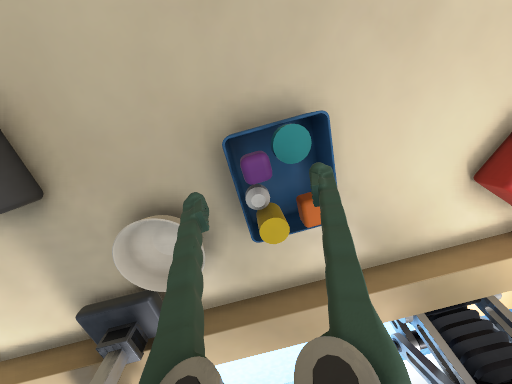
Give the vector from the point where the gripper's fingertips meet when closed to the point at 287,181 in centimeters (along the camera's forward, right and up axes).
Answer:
(10.0, 4.6, 1.3)

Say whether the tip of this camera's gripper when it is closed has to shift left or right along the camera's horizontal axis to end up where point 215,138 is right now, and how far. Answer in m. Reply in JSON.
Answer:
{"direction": "left", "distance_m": 0.055}

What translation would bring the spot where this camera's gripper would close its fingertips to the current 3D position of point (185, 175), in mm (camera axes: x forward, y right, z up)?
(88, -101, 21)

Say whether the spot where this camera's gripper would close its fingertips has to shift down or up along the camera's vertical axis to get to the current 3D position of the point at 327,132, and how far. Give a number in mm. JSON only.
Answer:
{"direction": "up", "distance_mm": 64}

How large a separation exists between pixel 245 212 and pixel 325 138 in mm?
129

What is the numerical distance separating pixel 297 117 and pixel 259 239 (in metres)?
0.156

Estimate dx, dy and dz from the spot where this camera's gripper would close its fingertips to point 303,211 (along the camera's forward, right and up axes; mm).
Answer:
(33, 52, -24)

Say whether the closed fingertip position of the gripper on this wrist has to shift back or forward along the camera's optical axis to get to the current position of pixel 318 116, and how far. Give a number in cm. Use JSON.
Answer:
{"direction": "forward", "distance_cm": 4.3}

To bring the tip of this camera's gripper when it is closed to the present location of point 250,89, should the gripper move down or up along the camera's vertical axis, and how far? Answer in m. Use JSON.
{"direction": "up", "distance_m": 0.126}

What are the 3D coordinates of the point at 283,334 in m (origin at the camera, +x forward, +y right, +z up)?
(0.316, 0.047, -0.243)

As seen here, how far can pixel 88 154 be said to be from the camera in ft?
0.795

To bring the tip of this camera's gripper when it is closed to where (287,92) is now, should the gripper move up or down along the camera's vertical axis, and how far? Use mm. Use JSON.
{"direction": "up", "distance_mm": 125}

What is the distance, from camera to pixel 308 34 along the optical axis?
0.716ft

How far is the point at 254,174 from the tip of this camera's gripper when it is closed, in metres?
0.017

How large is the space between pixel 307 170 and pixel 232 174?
11.9 centimetres

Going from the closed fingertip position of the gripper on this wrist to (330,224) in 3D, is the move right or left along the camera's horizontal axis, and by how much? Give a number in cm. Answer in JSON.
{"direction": "right", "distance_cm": 3.6}

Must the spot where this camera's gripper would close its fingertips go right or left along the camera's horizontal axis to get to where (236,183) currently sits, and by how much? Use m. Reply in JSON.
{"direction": "left", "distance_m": 0.024}

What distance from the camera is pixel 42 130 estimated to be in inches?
9.01

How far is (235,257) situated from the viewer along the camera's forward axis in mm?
315

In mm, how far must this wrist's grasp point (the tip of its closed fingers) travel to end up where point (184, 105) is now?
151
